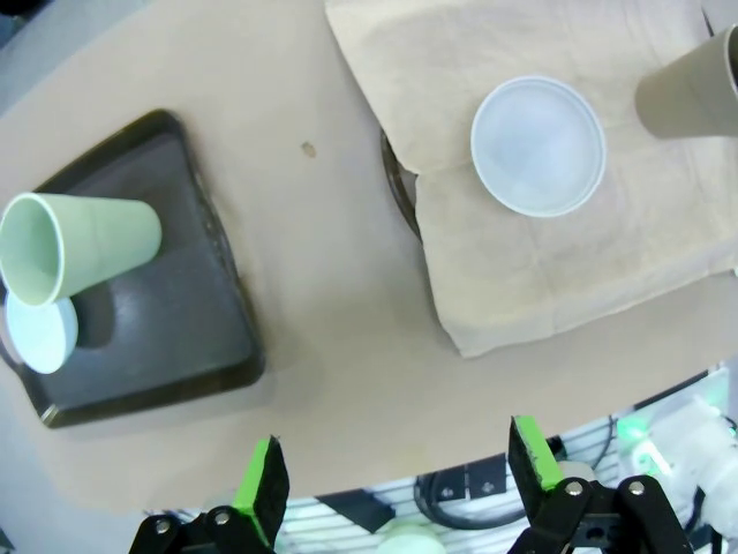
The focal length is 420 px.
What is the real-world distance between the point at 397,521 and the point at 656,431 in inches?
16.73

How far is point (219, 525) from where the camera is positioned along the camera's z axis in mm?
88

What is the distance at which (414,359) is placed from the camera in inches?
16.06

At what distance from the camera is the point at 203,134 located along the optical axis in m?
0.357

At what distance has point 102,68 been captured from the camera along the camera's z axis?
33.5cm

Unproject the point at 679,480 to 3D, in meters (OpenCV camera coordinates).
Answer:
(0.429, 0.262, 0.401)

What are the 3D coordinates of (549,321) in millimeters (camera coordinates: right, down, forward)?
(166, 31, 343)

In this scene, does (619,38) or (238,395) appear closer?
(619,38)

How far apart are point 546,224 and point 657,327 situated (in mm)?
181

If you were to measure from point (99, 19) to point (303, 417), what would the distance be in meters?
0.489

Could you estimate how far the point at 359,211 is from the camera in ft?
1.234

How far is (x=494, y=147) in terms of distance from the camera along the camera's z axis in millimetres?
319

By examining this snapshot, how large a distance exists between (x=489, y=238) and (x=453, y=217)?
1.39 inches

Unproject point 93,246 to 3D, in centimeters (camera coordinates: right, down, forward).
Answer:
(-19.9, -3.0, 26.7)

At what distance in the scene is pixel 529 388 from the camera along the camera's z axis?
15.36 inches

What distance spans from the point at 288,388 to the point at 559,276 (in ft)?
0.918

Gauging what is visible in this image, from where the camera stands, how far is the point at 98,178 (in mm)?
352

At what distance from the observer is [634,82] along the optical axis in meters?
0.297

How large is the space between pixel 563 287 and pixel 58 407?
565 mm

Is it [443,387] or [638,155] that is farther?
[443,387]
